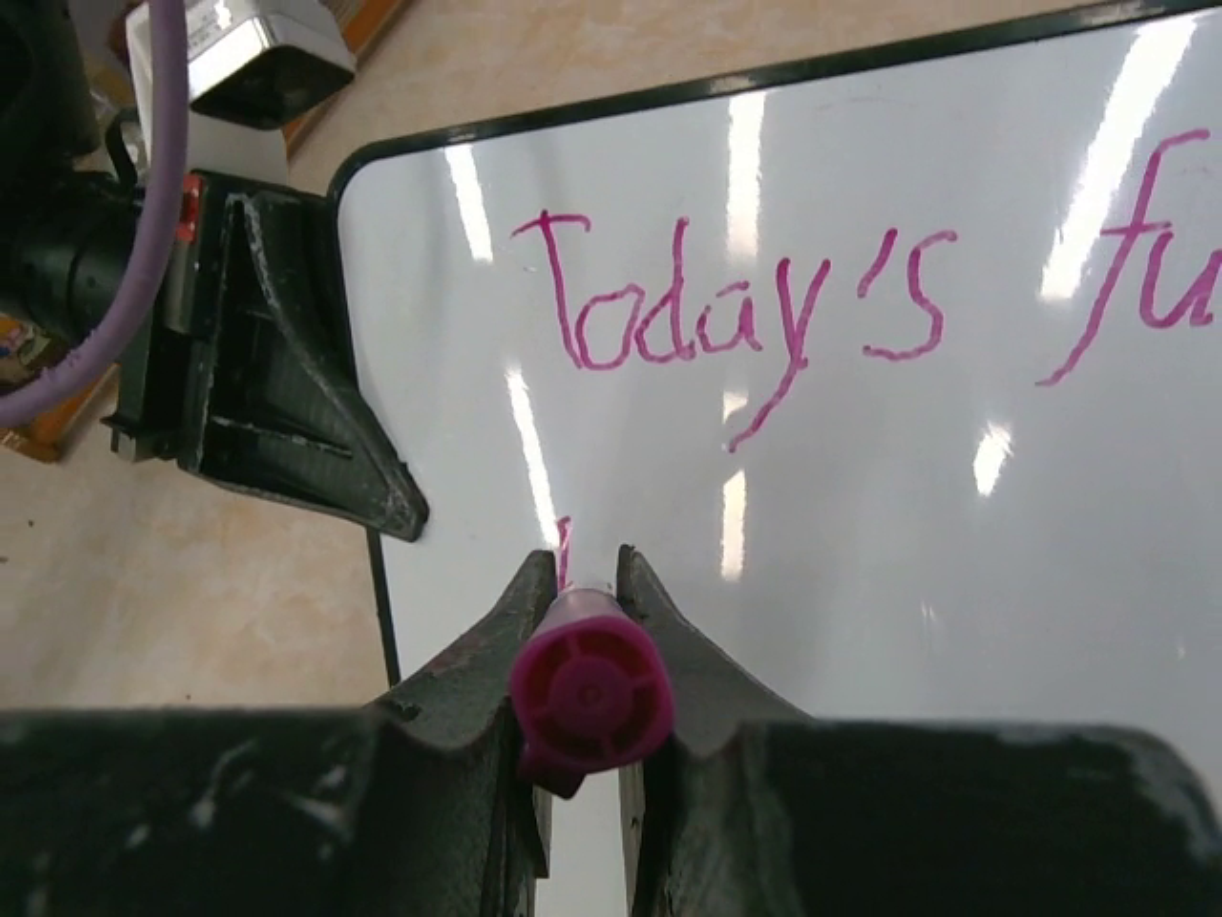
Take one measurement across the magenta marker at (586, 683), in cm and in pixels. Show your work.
True size ≈ 1.4 cm
Edge pixels: (520, 720), (654, 647)
Apparent size = √((654 - 520)² + (720 - 647)²) = 153 px
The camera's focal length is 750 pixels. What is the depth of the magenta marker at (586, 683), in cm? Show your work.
Depth = focal length × true size / apparent size = 750 × 1.4 / 153 = 6.9 cm
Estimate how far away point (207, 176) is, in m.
0.23
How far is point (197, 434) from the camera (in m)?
0.25
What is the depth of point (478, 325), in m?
0.24
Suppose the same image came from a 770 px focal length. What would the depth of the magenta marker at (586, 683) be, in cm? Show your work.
Depth = focal length × true size / apparent size = 770 × 1.4 / 153 = 7.0 cm
